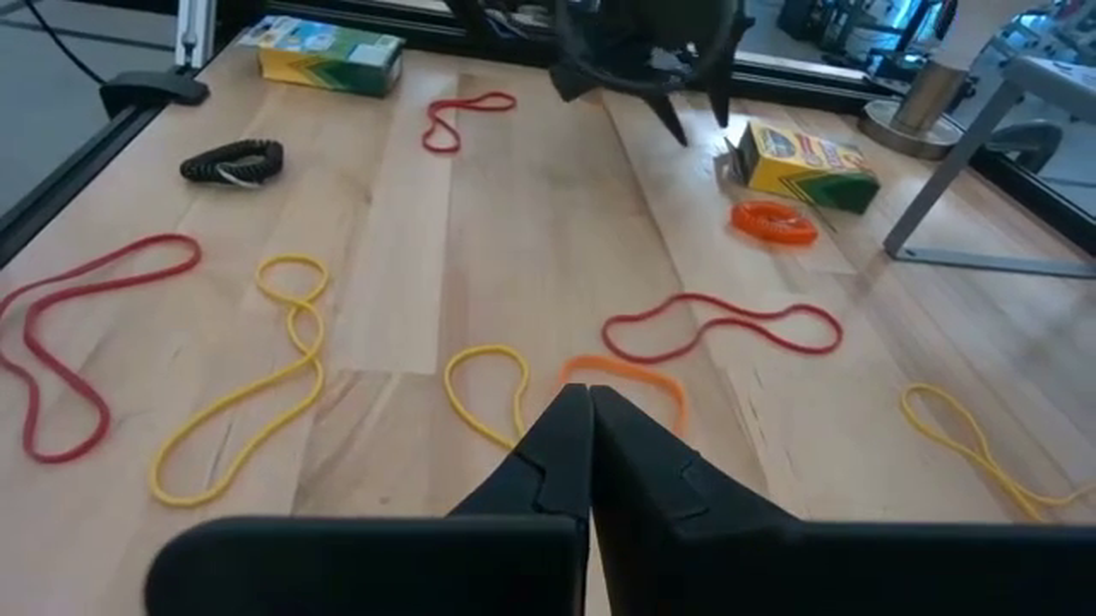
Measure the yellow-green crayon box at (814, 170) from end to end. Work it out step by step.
Physical size ≈ 10.9 cm
Endpoints: (738, 150), (879, 187)
Size in pixels = √((879 − 738)² + (187 − 150)²) = 146 px
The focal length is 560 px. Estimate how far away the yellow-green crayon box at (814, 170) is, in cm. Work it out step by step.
Depth = focal length × physical size / size in pixels = 560 × 10.9 / 146 = 41.8 cm
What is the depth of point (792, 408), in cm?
26.8
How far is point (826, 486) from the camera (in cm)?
23.6
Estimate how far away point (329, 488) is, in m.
0.199
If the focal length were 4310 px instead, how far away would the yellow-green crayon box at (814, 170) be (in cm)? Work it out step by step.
Depth = focal length × physical size / size in pixels = 4310 × 10.9 / 146 = 321.8 cm
